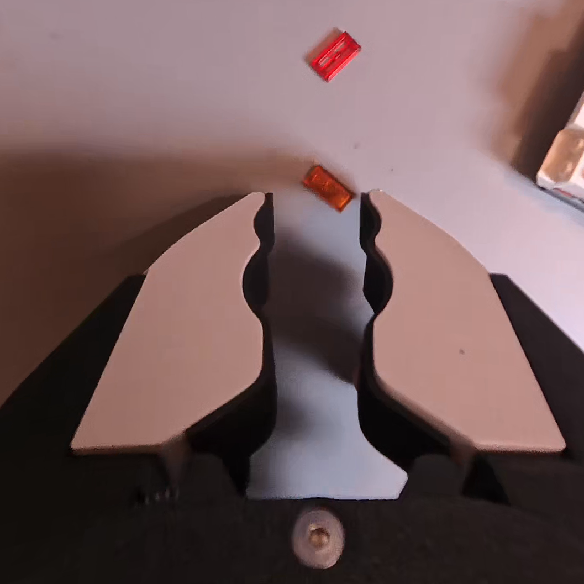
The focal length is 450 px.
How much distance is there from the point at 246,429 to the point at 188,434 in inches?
0.42

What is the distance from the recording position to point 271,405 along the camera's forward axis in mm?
80

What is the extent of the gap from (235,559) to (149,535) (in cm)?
1.0

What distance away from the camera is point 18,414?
0.239ft

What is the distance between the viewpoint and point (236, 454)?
0.079m

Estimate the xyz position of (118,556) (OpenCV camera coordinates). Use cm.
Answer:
(-1.8, 2.8, 5.4)

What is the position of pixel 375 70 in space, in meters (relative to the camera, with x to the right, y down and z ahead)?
(0.028, -0.075, 0.140)

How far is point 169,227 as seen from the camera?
0.151 metres

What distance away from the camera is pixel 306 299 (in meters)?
0.151

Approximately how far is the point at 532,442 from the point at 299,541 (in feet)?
0.116

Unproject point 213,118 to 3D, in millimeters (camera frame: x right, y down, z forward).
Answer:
(-26, -59, 145)

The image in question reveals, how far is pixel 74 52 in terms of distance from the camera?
145 mm

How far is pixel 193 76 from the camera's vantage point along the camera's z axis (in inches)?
5.66

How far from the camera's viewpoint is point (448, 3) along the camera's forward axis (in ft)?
0.442

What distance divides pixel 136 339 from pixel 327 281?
0.079 meters

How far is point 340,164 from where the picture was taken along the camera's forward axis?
0.475 ft
